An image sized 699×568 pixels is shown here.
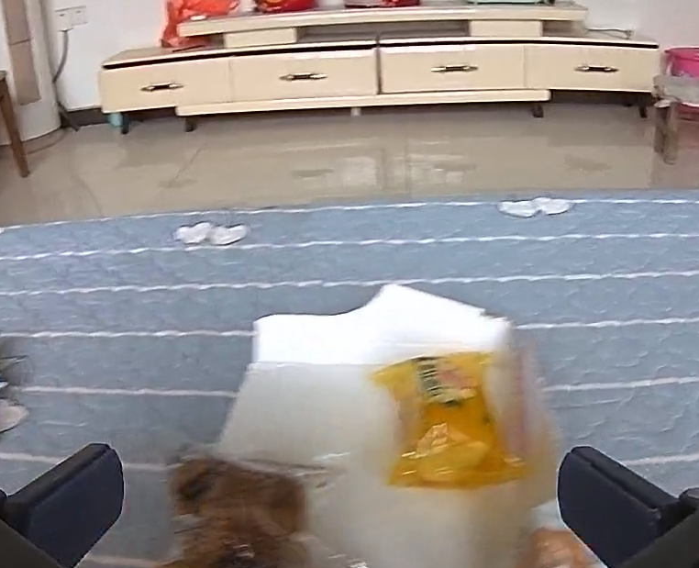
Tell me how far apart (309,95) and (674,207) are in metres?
2.01

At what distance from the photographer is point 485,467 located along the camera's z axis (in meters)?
0.30

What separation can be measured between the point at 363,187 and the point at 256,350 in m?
1.57

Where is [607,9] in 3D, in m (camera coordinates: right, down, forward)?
(1.011, -1.069, 2.420)

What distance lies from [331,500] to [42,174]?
229.7cm

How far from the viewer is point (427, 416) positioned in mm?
310

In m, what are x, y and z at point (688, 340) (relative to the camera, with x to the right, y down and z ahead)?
(0.222, 0.037, 0.415)

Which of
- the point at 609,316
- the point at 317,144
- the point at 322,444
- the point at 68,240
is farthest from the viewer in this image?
the point at 317,144

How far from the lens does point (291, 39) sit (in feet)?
7.92

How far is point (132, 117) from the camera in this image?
8.993ft

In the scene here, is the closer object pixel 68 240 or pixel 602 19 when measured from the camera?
pixel 68 240

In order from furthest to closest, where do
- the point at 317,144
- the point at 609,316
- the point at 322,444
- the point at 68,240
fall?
the point at 317,144 > the point at 68,240 > the point at 609,316 > the point at 322,444

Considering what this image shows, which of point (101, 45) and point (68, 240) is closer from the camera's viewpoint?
point (68, 240)

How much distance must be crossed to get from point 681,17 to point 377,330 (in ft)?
8.64

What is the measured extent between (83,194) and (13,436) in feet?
6.13

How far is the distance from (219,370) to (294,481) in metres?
0.16

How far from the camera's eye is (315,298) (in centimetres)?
48.8

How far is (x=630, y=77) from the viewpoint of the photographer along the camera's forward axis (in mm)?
2340

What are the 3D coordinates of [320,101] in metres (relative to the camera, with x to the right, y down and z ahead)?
(-0.104, -0.662, 2.455)

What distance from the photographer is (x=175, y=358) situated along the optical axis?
43.2 cm

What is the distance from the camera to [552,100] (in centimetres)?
255.3

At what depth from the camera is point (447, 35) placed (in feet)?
7.78

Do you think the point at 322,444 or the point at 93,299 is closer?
the point at 322,444
